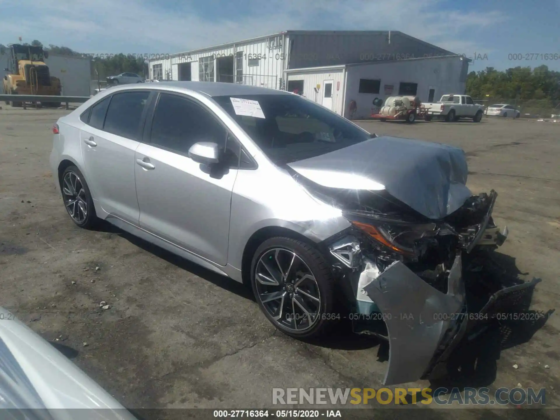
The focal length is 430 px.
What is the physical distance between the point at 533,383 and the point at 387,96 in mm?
30597

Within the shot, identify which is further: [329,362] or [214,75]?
[214,75]

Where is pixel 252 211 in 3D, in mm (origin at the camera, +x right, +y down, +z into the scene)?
(-199, 7, 3137)

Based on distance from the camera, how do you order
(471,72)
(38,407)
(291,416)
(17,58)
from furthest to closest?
1. (471,72)
2. (17,58)
3. (291,416)
4. (38,407)

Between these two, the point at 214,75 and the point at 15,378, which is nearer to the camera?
the point at 15,378

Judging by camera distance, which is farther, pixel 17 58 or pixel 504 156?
pixel 17 58

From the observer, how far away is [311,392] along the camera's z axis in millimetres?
2672

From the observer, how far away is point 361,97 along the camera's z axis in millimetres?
29281

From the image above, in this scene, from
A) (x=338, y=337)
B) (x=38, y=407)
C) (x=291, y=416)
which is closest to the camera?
(x=38, y=407)

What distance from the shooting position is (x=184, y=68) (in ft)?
138

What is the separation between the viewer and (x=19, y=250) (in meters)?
4.53

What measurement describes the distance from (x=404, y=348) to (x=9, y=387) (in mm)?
1906

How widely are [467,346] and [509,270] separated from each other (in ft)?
5.26

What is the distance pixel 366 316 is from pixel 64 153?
3885mm

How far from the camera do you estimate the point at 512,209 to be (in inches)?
255

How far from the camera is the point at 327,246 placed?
283 cm

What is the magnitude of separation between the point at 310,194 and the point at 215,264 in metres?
1.08

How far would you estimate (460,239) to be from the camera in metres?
2.98

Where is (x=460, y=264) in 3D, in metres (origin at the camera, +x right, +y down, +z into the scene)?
(1.15, 0.35, 2.77)

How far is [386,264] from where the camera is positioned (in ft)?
8.90

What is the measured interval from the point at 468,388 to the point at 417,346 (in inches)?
23.6

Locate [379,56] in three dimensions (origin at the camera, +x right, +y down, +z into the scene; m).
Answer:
(7.73, -11.90, 33.56)

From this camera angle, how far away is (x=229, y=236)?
131 inches
